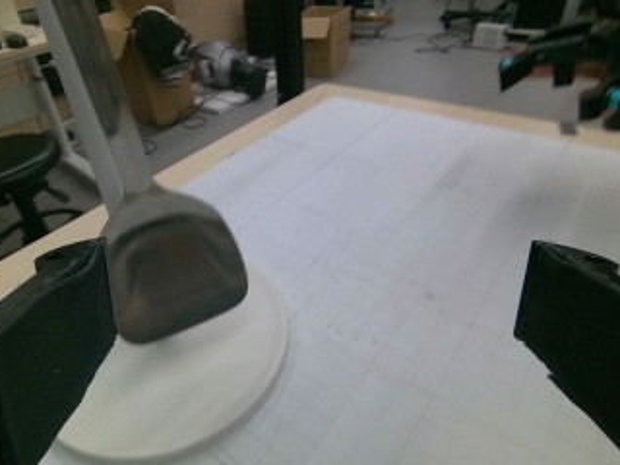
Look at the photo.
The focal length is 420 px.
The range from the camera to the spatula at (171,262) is 0.26 m.
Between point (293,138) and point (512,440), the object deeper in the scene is point (293,138).
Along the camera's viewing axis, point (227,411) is 0.29 m out.
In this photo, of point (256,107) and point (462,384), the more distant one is point (256,107).
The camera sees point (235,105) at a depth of 2.36 m.
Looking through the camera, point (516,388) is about 0.31 m away.
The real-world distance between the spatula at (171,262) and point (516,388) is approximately 0.26 m.
